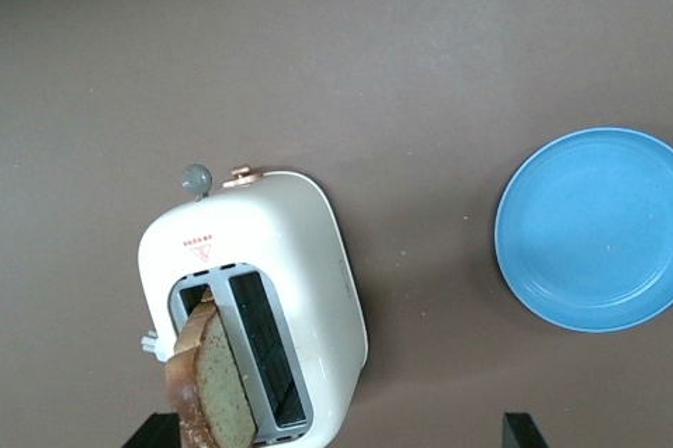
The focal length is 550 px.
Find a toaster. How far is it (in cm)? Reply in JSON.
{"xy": [259, 240], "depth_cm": 40.5}
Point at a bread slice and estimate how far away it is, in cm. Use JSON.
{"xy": [207, 393], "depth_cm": 36.6}
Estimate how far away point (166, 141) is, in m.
0.562
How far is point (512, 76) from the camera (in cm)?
51.8
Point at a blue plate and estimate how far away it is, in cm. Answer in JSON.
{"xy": [603, 219], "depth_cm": 53.0}
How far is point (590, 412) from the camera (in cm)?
57.4
